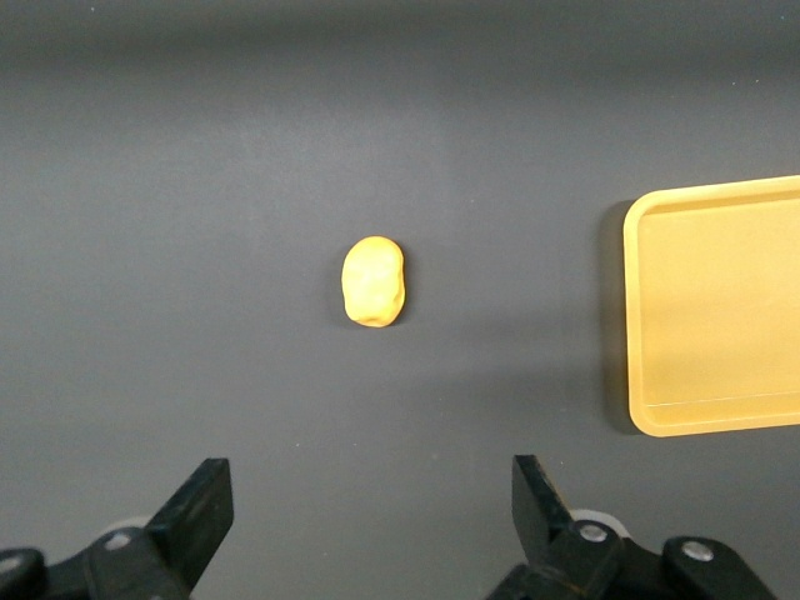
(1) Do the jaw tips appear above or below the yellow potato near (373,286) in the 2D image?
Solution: below
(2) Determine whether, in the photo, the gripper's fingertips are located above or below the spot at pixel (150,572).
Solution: above
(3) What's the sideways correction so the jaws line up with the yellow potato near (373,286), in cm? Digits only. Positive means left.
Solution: 2.1
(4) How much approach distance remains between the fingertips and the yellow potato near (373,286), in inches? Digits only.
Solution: 12.8
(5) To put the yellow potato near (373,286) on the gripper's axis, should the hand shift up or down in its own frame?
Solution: up
